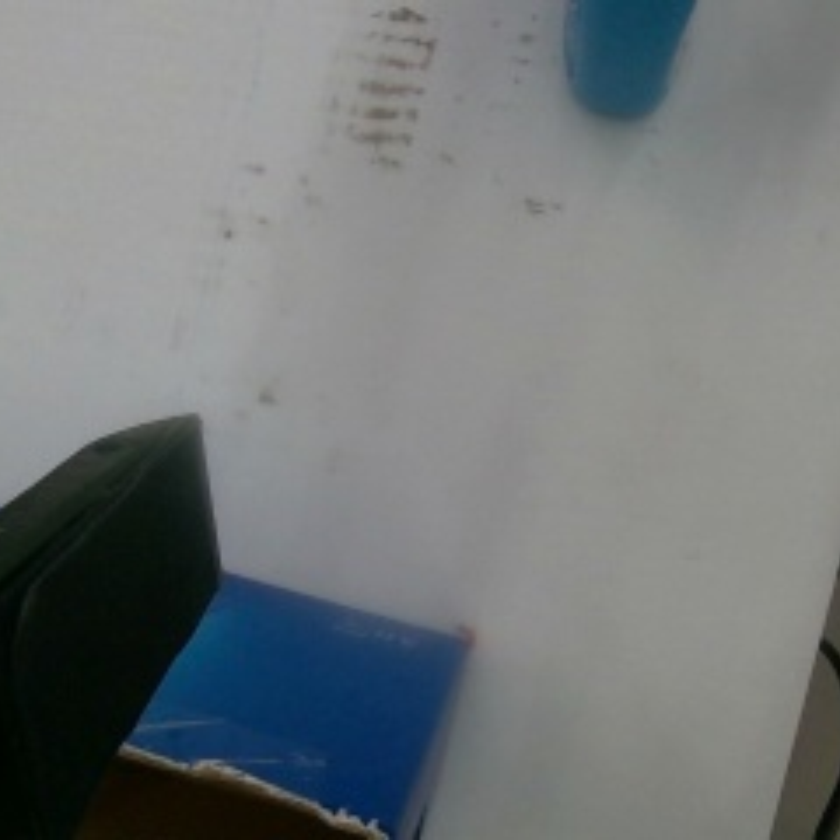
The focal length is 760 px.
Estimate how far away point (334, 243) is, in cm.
33.5
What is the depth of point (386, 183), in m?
0.334
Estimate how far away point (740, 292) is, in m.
0.323
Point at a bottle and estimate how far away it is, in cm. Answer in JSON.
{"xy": [621, 40], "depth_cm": 26.6}
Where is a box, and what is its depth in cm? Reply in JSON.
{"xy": [285, 743], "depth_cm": 19.6}
